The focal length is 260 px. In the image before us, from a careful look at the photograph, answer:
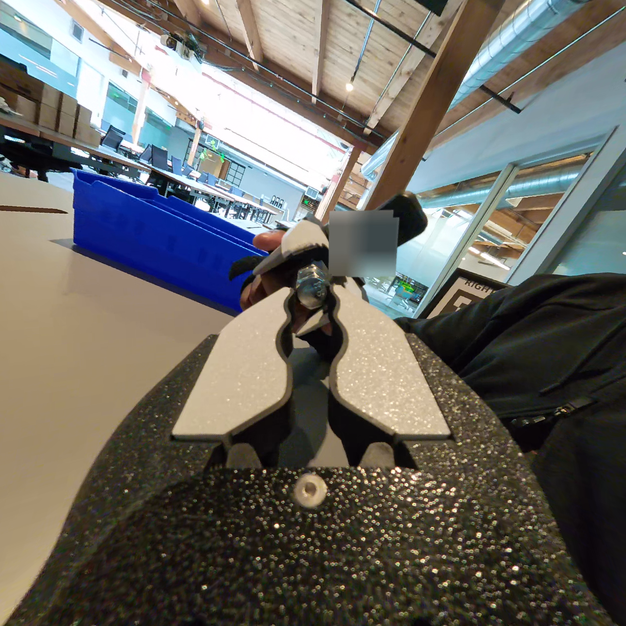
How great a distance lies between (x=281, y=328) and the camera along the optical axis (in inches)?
3.89

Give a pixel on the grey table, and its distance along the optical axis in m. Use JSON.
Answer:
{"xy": [101, 321], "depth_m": 0.261}

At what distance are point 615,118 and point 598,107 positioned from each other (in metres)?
0.271

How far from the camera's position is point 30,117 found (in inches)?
70.47

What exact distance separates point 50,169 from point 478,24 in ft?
9.841

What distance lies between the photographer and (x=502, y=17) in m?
2.410

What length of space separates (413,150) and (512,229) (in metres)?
3.169

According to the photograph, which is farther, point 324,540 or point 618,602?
point 618,602

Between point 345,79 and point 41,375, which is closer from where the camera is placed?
point 41,375

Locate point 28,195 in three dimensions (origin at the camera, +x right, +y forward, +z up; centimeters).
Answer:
(-52.1, 48.1, 21.6)

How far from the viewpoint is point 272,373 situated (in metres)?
0.080

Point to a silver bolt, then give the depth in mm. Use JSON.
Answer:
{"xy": [311, 292], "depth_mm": 132}

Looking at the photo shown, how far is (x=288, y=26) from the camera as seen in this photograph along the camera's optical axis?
12.686 feet

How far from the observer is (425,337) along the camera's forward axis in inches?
17.53

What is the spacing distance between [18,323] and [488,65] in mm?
3144

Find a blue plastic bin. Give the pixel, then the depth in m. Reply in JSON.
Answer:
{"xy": [152, 230], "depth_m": 0.375}

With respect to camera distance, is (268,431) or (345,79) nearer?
(268,431)

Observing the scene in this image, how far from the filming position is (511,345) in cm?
33.6

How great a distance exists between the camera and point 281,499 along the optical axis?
0.049m

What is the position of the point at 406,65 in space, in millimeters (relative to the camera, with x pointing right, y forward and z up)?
(1197, 3365, 3168)
